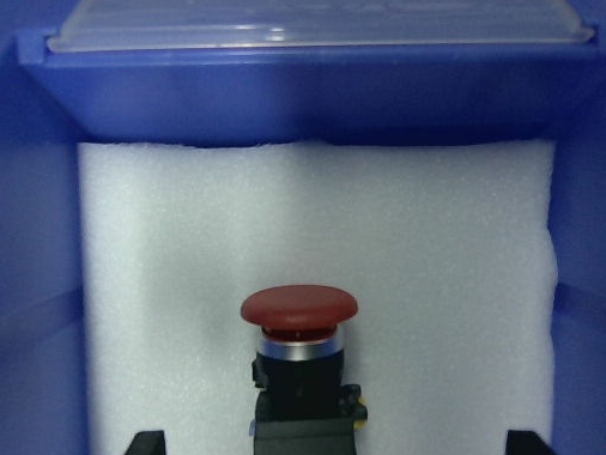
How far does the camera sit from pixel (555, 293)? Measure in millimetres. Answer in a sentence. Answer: In this image, the depth of pixel (555, 293) is roughly 209 millimetres.
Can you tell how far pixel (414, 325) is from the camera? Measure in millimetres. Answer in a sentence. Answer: The estimated depth of pixel (414, 325) from the camera is 209 millimetres.
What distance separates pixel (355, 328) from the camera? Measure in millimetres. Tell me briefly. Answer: The scene depth at pixel (355, 328) is 209 millimetres.
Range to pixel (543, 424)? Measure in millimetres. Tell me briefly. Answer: The distance from the camera to pixel (543, 424) is 214 millimetres.
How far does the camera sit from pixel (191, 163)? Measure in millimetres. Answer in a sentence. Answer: Relative to the camera, pixel (191, 163) sits at a depth of 203 millimetres.
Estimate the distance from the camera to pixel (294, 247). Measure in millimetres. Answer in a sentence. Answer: Relative to the camera, pixel (294, 247) sits at a depth of 206 millimetres.
